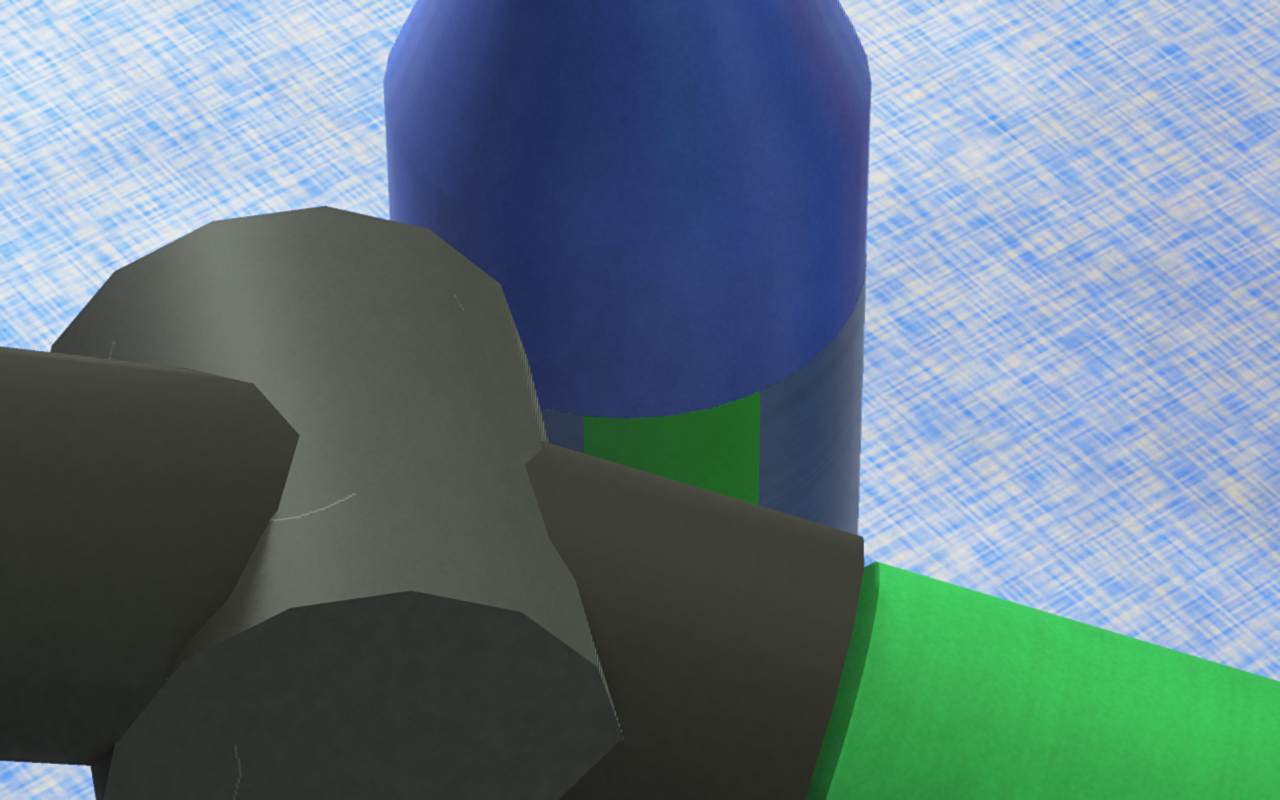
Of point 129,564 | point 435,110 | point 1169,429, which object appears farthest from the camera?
point 1169,429

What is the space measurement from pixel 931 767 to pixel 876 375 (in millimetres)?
347

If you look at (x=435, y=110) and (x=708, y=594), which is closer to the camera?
(x=708, y=594)

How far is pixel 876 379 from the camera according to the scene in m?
1.114

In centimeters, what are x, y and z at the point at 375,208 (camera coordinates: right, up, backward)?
(-5.3, 3.8, -115.1)

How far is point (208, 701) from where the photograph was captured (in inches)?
29.46

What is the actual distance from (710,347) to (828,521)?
2.31 inches

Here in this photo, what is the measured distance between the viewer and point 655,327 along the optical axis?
2.876ft

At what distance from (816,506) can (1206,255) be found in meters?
0.237

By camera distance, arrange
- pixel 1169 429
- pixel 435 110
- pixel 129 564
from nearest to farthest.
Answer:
1. pixel 129 564
2. pixel 435 110
3. pixel 1169 429

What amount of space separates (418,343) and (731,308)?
107mm

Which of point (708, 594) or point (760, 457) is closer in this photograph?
point (708, 594)

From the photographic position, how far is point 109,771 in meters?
0.754

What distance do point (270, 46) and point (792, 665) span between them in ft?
1.452

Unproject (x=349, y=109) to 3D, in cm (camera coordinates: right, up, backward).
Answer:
(-5.9, 5.9, -117.3)

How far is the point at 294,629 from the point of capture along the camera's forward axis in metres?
0.742

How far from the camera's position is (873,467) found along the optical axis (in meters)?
1.096

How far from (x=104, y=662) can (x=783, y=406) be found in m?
0.190

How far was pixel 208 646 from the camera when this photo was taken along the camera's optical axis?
0.742 metres

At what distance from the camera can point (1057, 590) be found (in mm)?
1072

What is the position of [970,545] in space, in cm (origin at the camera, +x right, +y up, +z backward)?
(6.2, -2.7, -108.1)

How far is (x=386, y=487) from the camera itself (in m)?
0.755

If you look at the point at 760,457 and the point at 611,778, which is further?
the point at 760,457
